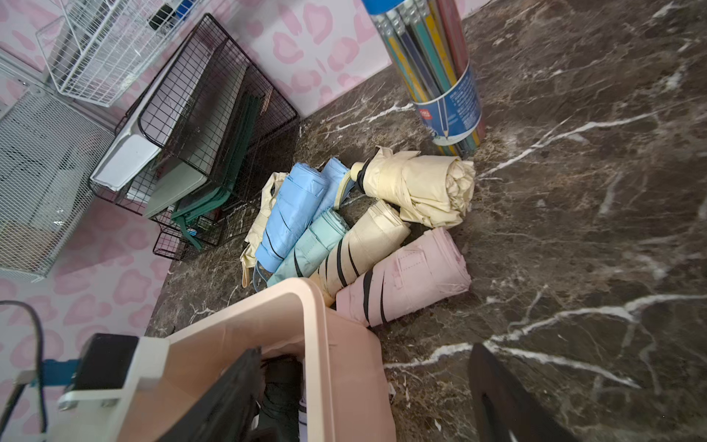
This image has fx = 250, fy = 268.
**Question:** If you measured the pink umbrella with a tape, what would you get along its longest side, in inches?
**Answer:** about 6 inches

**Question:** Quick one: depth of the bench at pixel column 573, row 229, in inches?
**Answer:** about 9 inches

